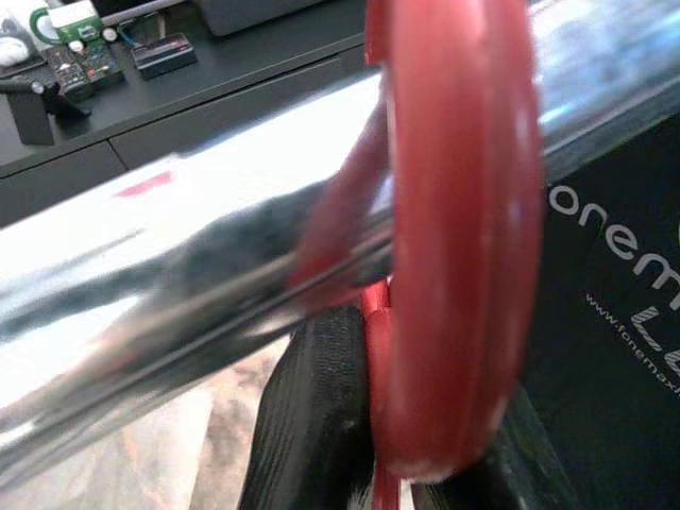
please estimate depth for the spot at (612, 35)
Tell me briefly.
Looking through the camera, the spot at (612, 35) is about 8.2 cm away.
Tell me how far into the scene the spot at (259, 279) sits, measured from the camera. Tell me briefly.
The spot at (259, 279) sits 6.8 cm from the camera.
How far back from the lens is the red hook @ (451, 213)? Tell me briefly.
From the viewpoint of this photo, the red hook @ (451, 213) is 5.4 cm away.
